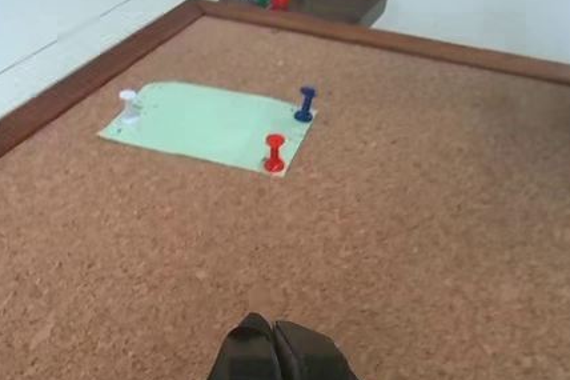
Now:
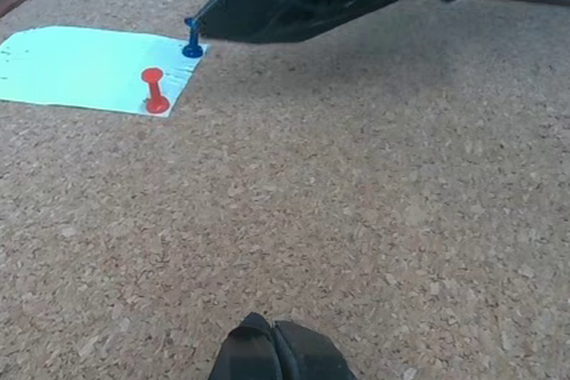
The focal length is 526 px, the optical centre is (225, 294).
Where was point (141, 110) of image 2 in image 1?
[260, 167]
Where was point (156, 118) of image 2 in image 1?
[273, 176]
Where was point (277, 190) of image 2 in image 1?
[384, 255]
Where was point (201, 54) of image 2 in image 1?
[311, 119]
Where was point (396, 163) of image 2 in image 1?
[490, 241]
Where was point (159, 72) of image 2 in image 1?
[281, 138]
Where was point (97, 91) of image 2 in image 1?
[219, 146]
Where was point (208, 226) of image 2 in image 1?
[324, 282]
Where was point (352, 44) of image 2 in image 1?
[449, 123]
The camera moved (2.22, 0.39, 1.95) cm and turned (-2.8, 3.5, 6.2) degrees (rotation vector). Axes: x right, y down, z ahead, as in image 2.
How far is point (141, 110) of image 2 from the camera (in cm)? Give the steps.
In image 1: (260, 167)
Lens distortion: small
Corrected for the turn = (260, 167) rotated by (2.8, -3.5, -6.2) degrees = (213, 138)
Shift in x = 213 - 141 = 72 px
Pixels from centre = 213 - 225 = -12 px
Depth = (focal length × move right - pixels from centre × move ahead) / shift = (526 × 2.22 - (-12) × 1.95) / 72 = (1167.72 - (-23.4)) / 72 = 1191.12 / 72 = 16.5 cm
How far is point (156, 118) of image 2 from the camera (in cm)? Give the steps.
In image 1: (273, 176)
Lens distortion: small
Corrected for the turn = (273, 176) rotated by (2.8, -3.5, -6.2) degrees = (227, 146)
Shift in x = 227 - 156 = 71 px
Pixels from centre = 227 - 225 = 2 px
Depth = (focal length × move right - pixels from centre × move ahead) / shift = (526 × 2.22 - 2 × 1.95) / 71 = (1167.72 - 3.9) / 71 = 1163.82 / 71 = 16.4 cm
